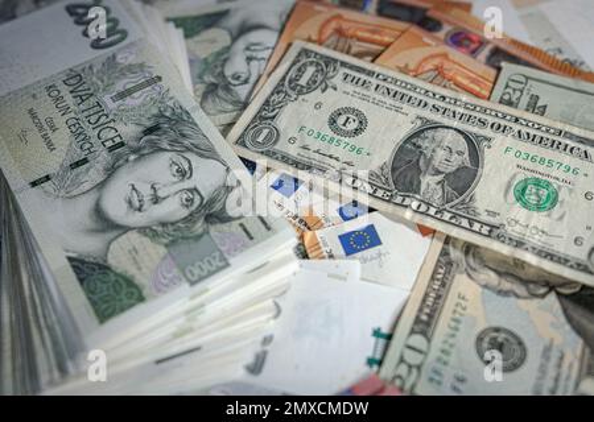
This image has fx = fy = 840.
Determine whether the banknote portrait oval frame at (407, 149) is wider than 0.91 in.
Yes.
Wider than 2 in? I mean the federal reserve seal at (502, 347).
No.
